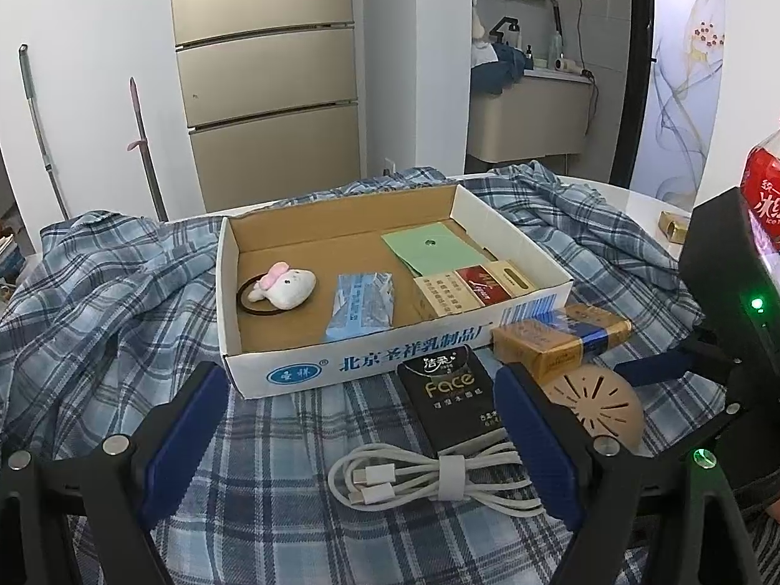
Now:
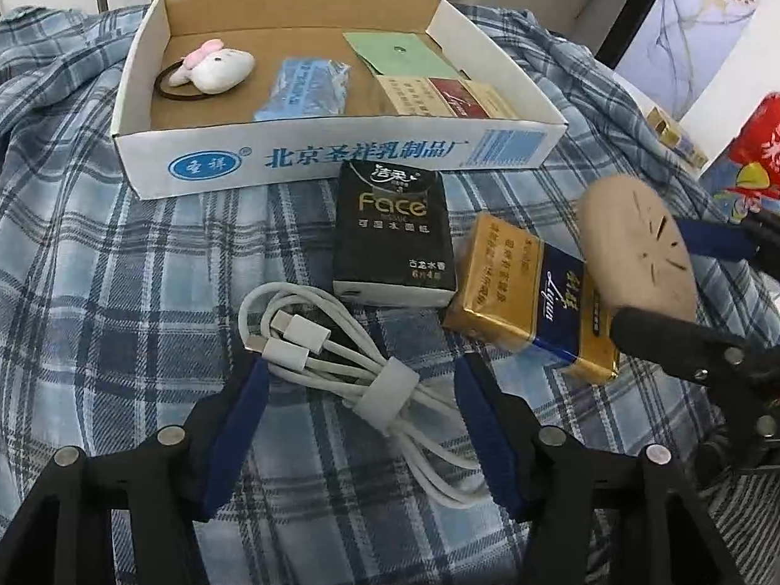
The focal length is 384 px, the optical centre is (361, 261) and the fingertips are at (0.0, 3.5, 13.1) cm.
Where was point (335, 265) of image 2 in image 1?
[405, 436]
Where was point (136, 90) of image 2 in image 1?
[229, 315]
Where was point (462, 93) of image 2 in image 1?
[484, 277]
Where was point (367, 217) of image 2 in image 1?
[438, 400]
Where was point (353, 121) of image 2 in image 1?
[401, 331]
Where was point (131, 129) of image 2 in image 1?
[235, 350]
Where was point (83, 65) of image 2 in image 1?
[170, 279]
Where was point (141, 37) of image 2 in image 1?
[221, 264]
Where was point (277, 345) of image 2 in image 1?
[367, 492]
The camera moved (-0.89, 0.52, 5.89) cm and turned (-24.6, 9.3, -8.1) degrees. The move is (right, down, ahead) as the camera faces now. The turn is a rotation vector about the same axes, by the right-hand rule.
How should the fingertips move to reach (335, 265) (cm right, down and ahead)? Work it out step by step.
Same point in image 1: (405, 436)
Lens distortion: too large to triangulate
Depth by eye ≈ 14.2 cm
Right of the camera = (x − centre x) × depth / focal length = (335 − 361) × 14.2 / 384 = -1.0 cm
Down from the camera = (y − centre y) × depth / focal length = (265 − 261) × 14.2 / 384 = 0.1 cm
Offset = (right, down, depth) − fingertips = (-1.0, 0.1, 14.2) − (0.0, 3.5, 13.1) = (-1.0, -3.4, 1.1) cm
Would the fingertips close on that exact spot? no
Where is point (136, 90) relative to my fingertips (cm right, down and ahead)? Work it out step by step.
Same point in image 1: (229, 315)
Lens distortion: too large to triangulate
Depth by eye ≈ 15.5 cm
Right of the camera ≈ -11.4 cm
Down from the camera ≈ -8.6 cm
Offset = (right, down, depth) − fingertips = (-11.4, -8.6, 15.5) − (0.0, 3.5, 13.1) = (-11.4, -12.1, 2.4) cm
Would the fingertips close on that exact spot? no
